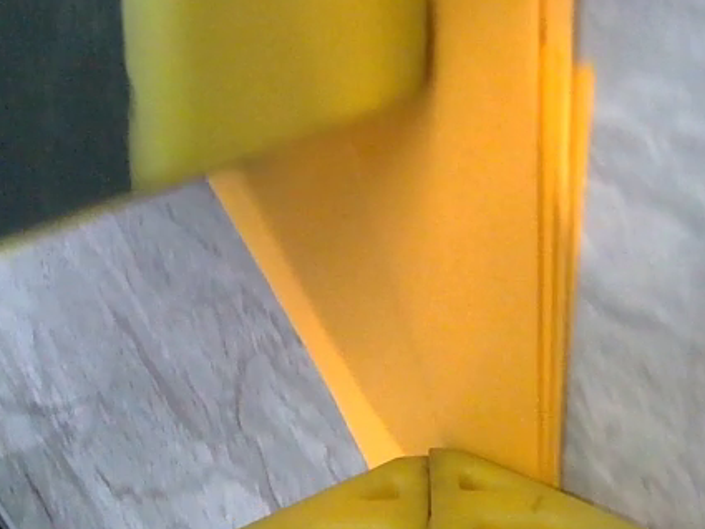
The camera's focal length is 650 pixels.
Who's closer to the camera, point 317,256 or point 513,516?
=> point 513,516
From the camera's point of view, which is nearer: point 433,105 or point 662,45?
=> point 662,45
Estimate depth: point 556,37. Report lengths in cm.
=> 6.9 cm
